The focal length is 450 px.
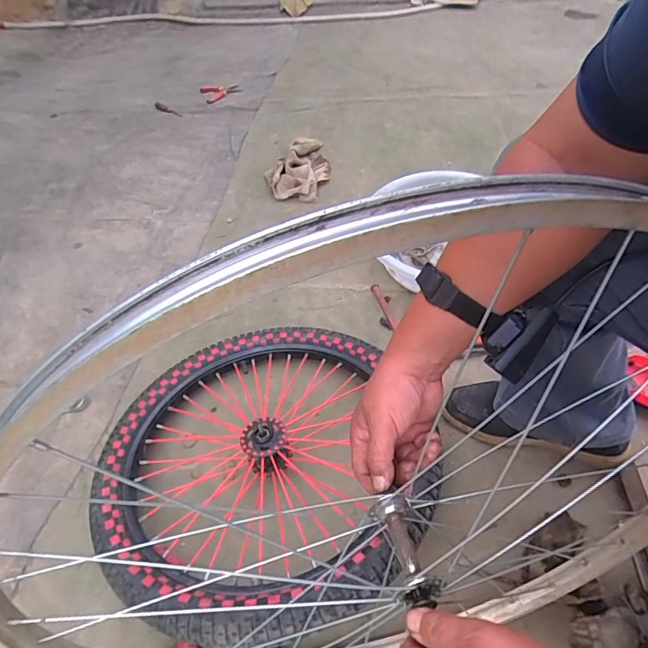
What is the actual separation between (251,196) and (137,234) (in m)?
0.31

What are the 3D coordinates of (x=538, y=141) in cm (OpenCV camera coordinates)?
(14.9, -12.7, 31.6)

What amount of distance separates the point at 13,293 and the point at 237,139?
738 mm

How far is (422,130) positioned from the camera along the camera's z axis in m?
1.27

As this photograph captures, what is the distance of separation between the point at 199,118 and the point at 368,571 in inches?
56.78

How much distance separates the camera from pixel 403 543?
362 mm

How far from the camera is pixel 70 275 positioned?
1076 millimetres

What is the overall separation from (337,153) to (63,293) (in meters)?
0.79

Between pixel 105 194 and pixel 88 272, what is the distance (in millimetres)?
306

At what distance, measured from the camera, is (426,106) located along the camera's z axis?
1.33m

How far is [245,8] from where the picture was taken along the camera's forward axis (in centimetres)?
178.2

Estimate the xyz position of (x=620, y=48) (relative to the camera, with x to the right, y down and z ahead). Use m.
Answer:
(0.168, -0.156, 0.257)

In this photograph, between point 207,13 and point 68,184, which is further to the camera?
point 207,13

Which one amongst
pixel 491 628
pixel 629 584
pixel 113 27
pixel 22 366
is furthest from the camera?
pixel 113 27

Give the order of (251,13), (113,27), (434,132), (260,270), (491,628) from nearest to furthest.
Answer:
1. (260,270)
2. (491,628)
3. (434,132)
4. (251,13)
5. (113,27)

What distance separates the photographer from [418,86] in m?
1.41

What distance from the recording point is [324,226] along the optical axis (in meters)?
0.18

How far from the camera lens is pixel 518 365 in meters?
0.39

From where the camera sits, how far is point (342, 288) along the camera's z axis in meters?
0.96

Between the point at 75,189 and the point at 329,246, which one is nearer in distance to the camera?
the point at 329,246

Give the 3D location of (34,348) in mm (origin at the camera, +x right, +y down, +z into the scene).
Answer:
(-596, 51, 933)

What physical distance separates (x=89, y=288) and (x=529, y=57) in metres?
1.48

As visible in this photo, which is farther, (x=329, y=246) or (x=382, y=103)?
(x=382, y=103)
